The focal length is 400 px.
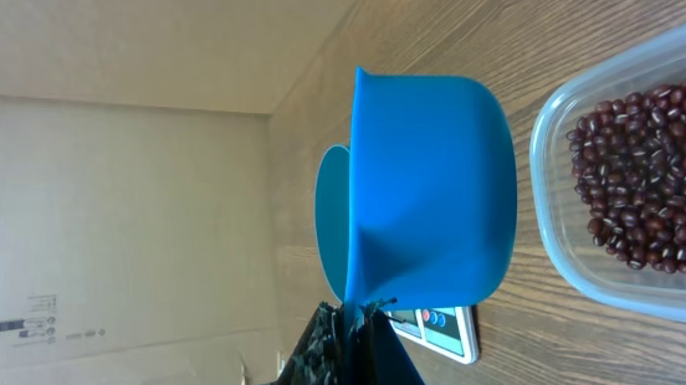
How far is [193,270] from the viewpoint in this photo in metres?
1.008

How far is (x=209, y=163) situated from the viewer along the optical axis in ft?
3.440

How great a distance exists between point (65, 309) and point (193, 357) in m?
0.294

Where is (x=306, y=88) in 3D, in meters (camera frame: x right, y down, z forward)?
(-0.076, -0.218, 0.846)

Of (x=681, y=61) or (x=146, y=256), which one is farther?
(x=146, y=256)

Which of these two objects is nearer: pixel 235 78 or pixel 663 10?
pixel 663 10

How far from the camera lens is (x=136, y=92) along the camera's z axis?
2.862 ft

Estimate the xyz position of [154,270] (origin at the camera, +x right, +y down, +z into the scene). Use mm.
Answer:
(-439, 181, 964)

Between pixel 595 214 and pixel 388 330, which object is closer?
pixel 388 330

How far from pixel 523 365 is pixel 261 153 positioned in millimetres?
916

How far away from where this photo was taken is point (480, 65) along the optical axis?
0.358 m

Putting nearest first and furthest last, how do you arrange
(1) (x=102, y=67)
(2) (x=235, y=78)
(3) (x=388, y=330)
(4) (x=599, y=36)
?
(3) (x=388, y=330) → (4) (x=599, y=36) → (1) (x=102, y=67) → (2) (x=235, y=78)

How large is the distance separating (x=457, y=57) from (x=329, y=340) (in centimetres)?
37.1

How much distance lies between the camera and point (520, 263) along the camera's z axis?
1.071 ft

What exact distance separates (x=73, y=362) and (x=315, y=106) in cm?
73.8

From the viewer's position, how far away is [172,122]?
1004 mm

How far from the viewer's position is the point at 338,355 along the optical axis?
0.069 metres

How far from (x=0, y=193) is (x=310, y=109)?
643 mm

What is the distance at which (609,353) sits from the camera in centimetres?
25.9

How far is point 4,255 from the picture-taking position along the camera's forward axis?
0.833 meters

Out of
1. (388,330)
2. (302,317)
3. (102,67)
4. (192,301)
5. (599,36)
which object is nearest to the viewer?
(388,330)

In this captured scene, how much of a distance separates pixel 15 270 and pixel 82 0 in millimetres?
589

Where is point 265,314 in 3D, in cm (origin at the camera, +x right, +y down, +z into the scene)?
(-20.5, 32.6, 109.4)
